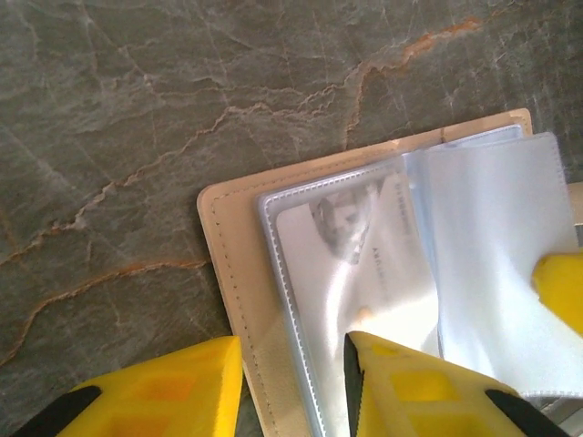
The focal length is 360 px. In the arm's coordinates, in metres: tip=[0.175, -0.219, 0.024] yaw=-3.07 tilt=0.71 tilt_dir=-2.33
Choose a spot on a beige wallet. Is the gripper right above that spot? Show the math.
Beige wallet: at (228, 204)
Going straight down, the gripper lands at: (270, 339)
Offset right in the picture: about -0.011 m
Offset up in the picture: about 0.039 m
Picture right, in the arm's axes = (cos(yaw), sin(yaw)) = (cos(-3.07), sin(-3.07)) = (-0.997, -0.072)
Picture up, in the arm's axes = (-sin(yaw), cos(yaw)) = (0.072, -0.997)
Move = offset right * picture right + offset up * picture up = -0.011 * (-0.997, -0.072) + 0.039 * (0.072, -0.997) = (0.014, -0.038) m
Target = tip + move = (0.175, -0.219) + (0.014, -0.038) = (0.189, -0.257) m
Distance to move = sqrt(0.014^2 + (-0.038)^2) = 0.040 m
Lined up (within 0.02 m)? 0.040 >= 0.02, so no
